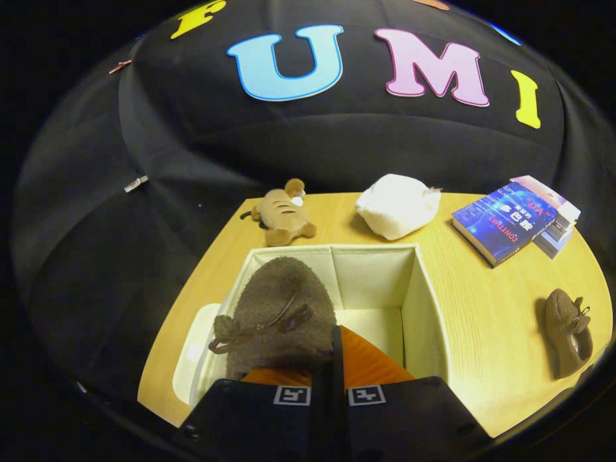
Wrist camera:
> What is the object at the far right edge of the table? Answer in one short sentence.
It is a small brown shoe with a bow.
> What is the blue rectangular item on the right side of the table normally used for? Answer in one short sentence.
It looks like a book, which is normally used for reading.
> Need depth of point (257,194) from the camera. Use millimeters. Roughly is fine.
The camera sees point (257,194) at a depth of 761 mm.
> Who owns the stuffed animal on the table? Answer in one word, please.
Unknown
